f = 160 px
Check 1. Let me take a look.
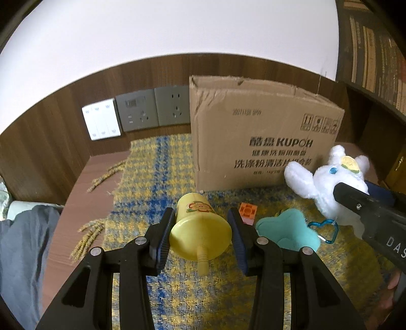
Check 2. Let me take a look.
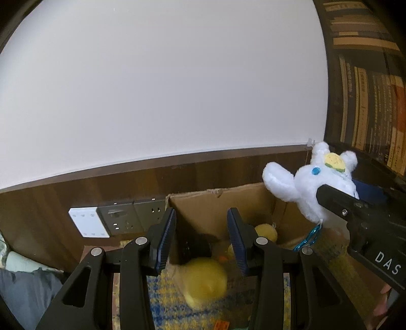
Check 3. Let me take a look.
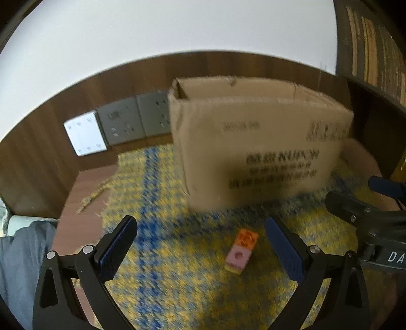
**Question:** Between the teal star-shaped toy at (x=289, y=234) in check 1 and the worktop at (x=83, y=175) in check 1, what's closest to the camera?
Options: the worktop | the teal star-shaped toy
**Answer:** the teal star-shaped toy

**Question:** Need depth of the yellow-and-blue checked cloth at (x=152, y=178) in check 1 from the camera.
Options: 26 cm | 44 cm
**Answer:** 26 cm

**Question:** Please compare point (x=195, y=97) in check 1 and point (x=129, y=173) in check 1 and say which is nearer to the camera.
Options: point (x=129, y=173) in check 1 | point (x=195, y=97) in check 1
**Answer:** point (x=195, y=97) in check 1

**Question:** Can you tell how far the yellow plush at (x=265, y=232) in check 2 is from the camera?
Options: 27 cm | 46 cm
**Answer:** 27 cm

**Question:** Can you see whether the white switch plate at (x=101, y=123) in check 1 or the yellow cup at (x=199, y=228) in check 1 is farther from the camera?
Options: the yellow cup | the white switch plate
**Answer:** the white switch plate

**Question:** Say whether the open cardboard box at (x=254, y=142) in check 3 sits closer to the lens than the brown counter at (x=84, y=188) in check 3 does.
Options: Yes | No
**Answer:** Yes

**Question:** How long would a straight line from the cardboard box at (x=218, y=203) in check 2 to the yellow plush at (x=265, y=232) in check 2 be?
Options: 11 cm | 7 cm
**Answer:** 11 cm

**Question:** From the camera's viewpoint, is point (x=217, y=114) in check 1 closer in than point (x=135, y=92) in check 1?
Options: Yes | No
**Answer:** Yes

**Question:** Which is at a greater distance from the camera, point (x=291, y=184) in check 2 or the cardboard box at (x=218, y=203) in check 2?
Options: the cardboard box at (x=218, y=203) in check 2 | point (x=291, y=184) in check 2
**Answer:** the cardboard box at (x=218, y=203) in check 2

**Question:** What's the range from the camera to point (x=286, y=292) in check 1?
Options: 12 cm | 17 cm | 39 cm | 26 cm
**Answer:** 12 cm

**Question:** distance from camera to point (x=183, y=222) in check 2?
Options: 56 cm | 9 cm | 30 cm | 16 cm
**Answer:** 30 cm

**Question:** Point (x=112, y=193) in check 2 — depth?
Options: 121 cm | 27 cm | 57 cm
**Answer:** 27 cm

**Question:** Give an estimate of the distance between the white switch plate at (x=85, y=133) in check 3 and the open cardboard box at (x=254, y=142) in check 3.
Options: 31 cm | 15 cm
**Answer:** 31 cm

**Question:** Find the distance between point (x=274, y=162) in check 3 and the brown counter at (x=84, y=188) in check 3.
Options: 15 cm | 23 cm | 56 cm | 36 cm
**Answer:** 36 cm

